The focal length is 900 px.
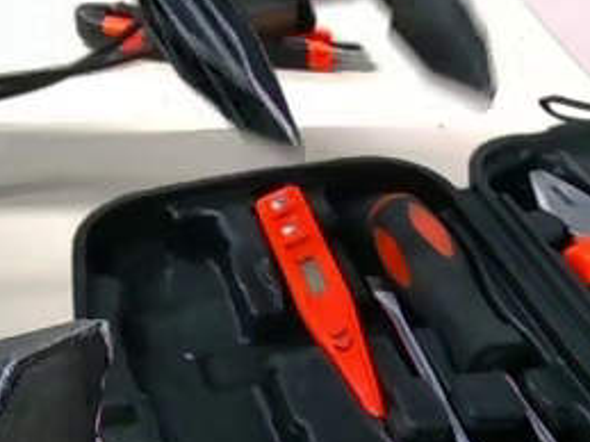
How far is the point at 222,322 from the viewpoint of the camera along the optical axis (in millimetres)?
290

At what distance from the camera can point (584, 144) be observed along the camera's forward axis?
0.370 meters

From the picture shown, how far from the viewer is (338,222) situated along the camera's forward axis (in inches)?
12.70

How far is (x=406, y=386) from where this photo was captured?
0.253 m

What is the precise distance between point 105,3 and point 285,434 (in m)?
0.321

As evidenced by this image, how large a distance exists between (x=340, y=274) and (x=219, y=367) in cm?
5.0

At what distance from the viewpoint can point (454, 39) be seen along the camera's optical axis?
0.310 metres

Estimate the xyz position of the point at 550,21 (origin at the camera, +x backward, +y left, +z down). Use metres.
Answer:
(-0.560, -0.157, -0.121)

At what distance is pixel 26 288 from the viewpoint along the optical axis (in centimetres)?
32.3

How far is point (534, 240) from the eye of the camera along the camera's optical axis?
0.304 m

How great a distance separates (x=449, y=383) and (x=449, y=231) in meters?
0.076

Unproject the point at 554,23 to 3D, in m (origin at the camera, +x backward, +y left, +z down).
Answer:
(-0.557, -0.158, -0.119)

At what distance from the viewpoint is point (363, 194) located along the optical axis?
0.341 meters

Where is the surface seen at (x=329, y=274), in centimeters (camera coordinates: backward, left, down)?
(-29.0, -1.1, 1.7)

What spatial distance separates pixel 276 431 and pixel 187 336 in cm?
4.9

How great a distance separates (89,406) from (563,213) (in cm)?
26.0

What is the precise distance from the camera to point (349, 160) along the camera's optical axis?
342 mm

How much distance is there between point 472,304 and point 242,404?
7.9 cm
